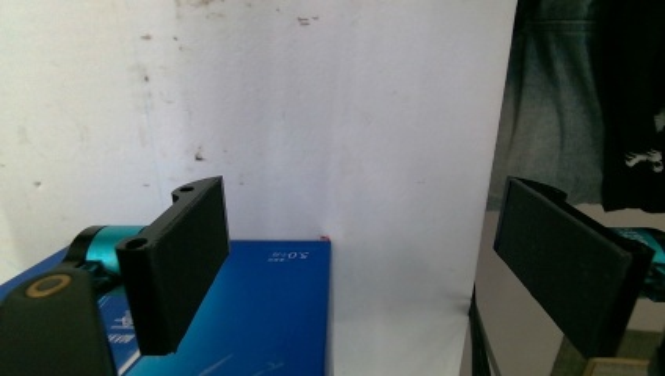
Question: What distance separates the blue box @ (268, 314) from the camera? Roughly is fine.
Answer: about 0.23 m

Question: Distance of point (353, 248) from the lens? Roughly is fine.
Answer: about 0.33 m

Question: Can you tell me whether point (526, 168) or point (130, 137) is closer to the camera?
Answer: point (130, 137)

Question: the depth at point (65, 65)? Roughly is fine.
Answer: about 0.28 m

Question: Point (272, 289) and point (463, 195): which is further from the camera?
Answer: point (463, 195)

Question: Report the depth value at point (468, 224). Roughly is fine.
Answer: about 0.32 m

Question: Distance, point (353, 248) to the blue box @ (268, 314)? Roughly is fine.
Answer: about 0.12 m

